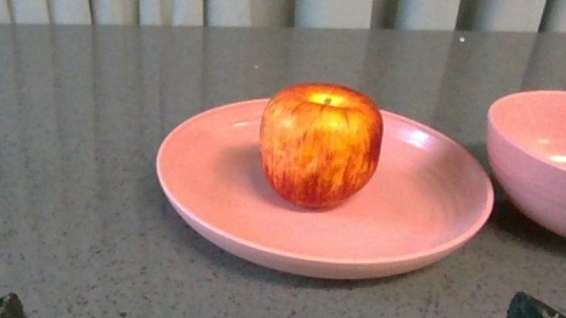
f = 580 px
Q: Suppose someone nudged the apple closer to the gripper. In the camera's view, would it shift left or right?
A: left
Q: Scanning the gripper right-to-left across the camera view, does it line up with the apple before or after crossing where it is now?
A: before
